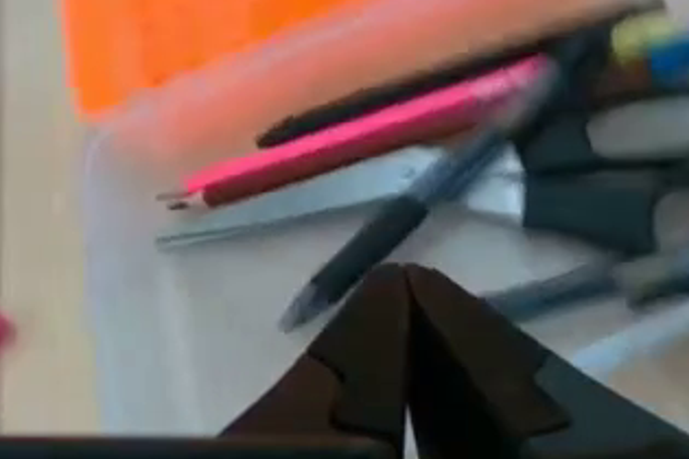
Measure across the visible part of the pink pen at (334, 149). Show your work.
Real size ≈ 12.6 cm
Edges: (172, 205), (526, 83)
Size in the image = √((526 − 172)² + (205 − 83)²) = 374 px
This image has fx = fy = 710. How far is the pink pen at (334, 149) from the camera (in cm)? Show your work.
Distance = focal length × real size / size in the image = 710 × 12.6 / 374 = 23.9 cm
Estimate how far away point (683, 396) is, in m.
0.174
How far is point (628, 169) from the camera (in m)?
0.208
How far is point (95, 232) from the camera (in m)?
0.253
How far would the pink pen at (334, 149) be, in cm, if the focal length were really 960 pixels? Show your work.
Distance = focal length × real size / size in the image = 960 × 12.6 / 374 = 32.3 cm
